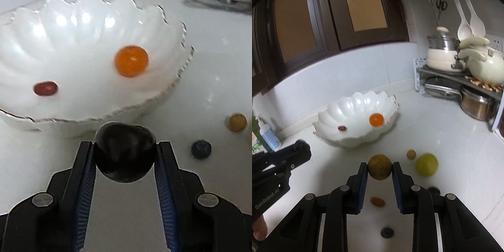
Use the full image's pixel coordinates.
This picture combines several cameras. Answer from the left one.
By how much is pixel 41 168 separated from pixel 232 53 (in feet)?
1.138

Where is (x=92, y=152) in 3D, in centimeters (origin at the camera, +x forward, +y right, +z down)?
(11.8, -1.4, 1.2)

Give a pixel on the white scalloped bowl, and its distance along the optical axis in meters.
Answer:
(21, 63), 0.375 meters

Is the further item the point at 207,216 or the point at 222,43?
the point at 222,43

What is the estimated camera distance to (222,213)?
0.237ft

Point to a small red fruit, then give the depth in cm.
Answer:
[45,89], 33.1 cm

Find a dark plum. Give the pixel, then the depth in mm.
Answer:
[125,152], 113 mm

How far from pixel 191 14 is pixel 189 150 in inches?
13.41

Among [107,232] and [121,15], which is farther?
[121,15]

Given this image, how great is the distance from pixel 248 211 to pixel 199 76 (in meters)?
0.211

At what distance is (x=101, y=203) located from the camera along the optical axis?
256 mm

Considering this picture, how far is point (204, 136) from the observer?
30.9 cm

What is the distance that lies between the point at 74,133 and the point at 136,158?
166 millimetres

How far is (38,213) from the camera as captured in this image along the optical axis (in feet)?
0.241

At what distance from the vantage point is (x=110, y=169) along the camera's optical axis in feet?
0.381

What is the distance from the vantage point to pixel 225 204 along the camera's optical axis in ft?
0.249

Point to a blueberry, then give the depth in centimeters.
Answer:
(201, 149), 28.2 centimeters

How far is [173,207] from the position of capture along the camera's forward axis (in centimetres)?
8.0

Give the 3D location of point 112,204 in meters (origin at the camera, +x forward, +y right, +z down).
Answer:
(0.255, -0.012, 0.076)

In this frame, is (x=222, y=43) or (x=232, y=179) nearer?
(x=232, y=179)

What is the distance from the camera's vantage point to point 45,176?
0.900 ft
